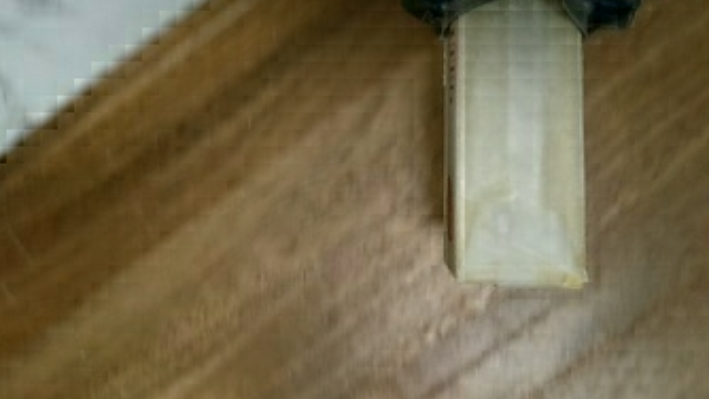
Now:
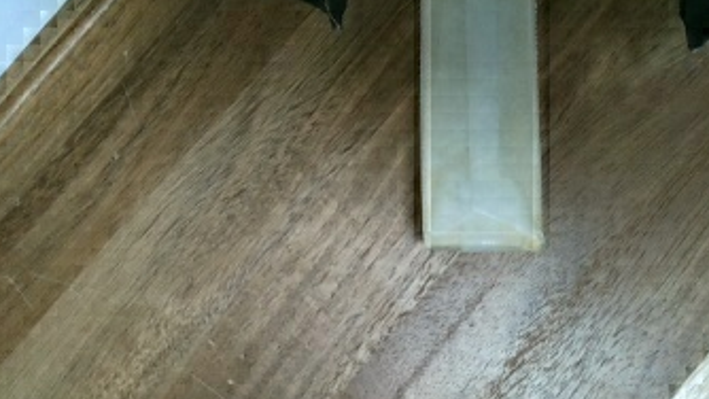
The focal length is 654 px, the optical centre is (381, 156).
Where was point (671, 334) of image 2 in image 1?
[704, 382]
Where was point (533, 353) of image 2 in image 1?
[579, 371]
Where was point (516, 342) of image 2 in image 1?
[567, 359]
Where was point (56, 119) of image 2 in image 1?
[202, 75]
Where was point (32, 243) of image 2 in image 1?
[164, 179]
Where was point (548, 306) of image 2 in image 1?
[603, 335]
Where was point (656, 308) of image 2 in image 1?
[697, 357]
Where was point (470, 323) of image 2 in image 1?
[529, 333]
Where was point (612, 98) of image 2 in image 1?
[702, 165]
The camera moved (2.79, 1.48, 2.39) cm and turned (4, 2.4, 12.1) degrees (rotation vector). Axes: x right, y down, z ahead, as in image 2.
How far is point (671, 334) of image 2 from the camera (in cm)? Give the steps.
Match in image 1: (704, 382)
Lens distortion: small
Without the rotation = (704, 382) rotated by (-4, -2.4, -12.1) degrees = (722, 358)
Shift in x = 722 - 671 = 51 px
Pixels from centre = 722 - 381 = 341 px
Depth = (focal length * move right - pixels from centre * move ahead) / shift = (654 * 2.79 - 341 * 2.39) / 51 = (1824.66 - 814.99) / 51 = 1009.67 / 51 = 19.8 cm
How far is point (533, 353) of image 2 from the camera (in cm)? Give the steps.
Match in image 1: (579, 371)
Lens distortion: small
Without the rotation = (579, 371) rotated by (-4, -2.4, -12.1) degrees = (600, 375)
Shift in x = 600 - 533 = 67 px
Pixels from centre = 600 - 381 = 219 px
Depth = (focal length * move right - pixels from centre * move ahead) / shift = (654 * 2.79 - 219 * 2.39) / 67 = (1824.66 - 523.41) / 67 = 1301.25 / 67 = 19.4 cm
